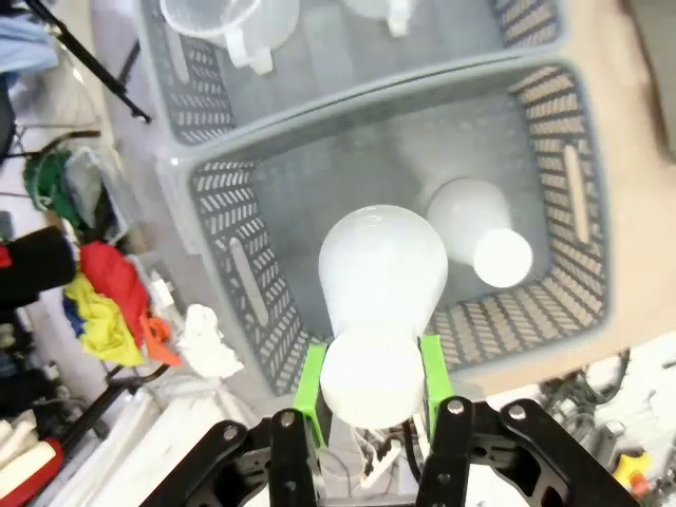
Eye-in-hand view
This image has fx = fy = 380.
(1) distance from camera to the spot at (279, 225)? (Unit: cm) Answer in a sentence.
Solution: The spot at (279, 225) lies at roughly 39.5 cm from the camera.
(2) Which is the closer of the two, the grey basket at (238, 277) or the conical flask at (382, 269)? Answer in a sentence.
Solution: The grey basket at (238, 277) and the conical flask at (382, 269) differ in depth, and the closer of them is the conical flask.
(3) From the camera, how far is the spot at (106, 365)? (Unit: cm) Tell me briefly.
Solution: The spot at (106, 365) sits 145.0 cm from the camera.
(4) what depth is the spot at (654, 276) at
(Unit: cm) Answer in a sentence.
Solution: The estimated depth of the spot at (654, 276) from the camera is 36.2 cm.
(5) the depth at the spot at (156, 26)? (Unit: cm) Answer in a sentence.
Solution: In camera coordinates, the spot at (156, 26) has a depth of 24.3 cm.
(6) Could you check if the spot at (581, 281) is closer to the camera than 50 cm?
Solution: Yes
